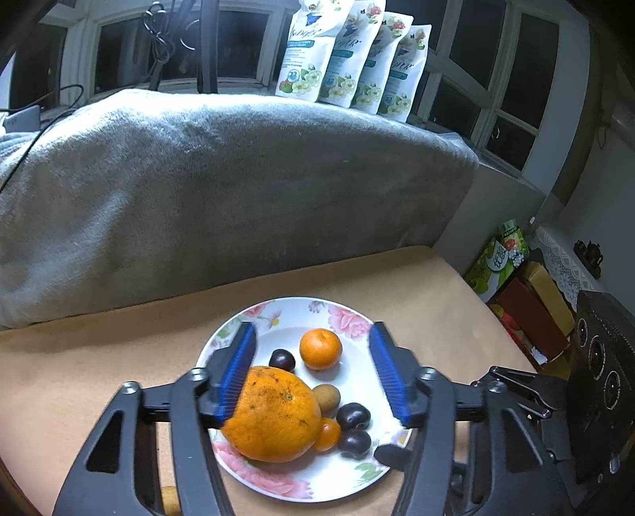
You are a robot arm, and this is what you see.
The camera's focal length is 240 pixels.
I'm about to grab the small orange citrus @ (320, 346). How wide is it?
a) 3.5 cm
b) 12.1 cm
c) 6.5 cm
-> a
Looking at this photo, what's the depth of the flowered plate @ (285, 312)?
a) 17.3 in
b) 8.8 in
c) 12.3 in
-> b
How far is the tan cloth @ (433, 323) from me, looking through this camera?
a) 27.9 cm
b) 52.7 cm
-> a
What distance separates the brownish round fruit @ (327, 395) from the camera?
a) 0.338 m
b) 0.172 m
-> b
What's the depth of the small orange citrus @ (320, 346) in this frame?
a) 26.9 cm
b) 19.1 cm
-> b
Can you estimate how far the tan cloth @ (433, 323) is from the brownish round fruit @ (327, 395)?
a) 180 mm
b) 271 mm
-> a
